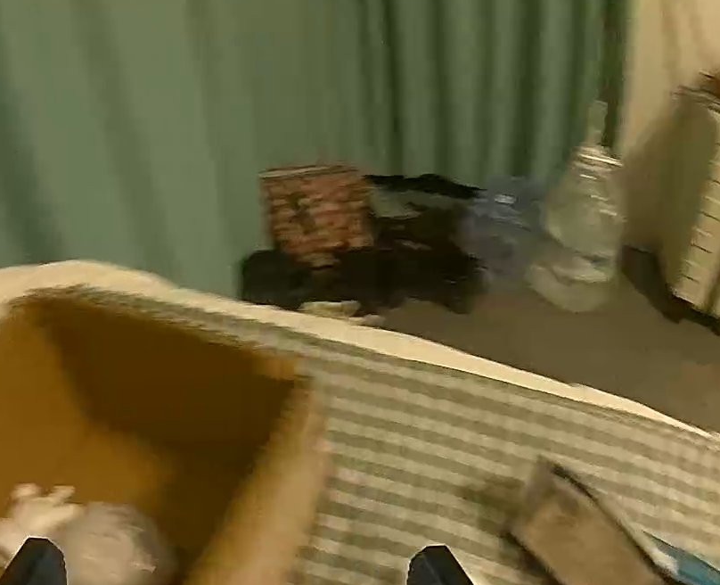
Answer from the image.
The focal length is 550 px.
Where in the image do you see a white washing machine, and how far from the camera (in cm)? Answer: I can't spot any white washing machine.
Can you see the checked bedcover? Answer: yes
